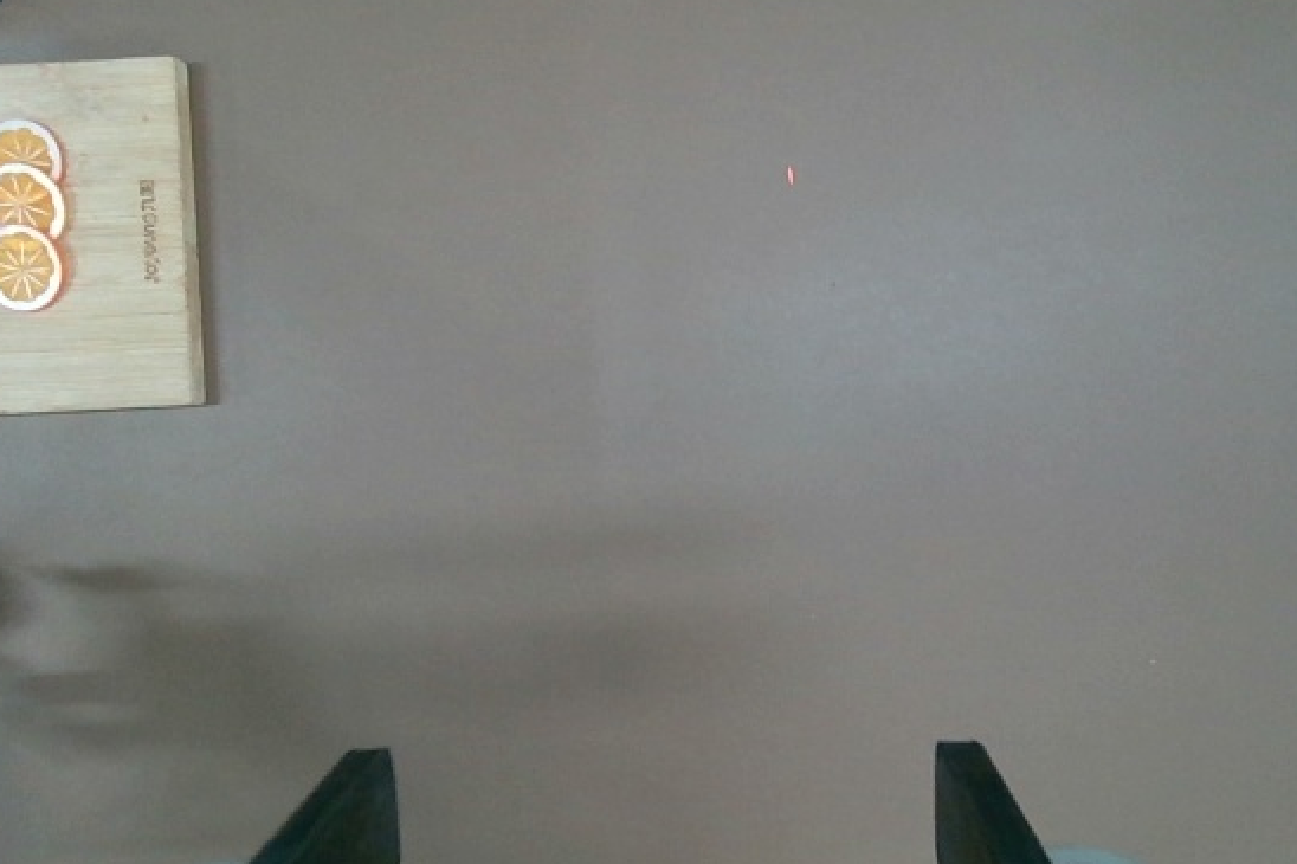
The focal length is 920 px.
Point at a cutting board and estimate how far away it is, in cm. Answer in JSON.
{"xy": [114, 342], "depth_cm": 62.1}
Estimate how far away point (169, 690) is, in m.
0.645
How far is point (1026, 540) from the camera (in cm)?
62.3
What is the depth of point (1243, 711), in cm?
62.1
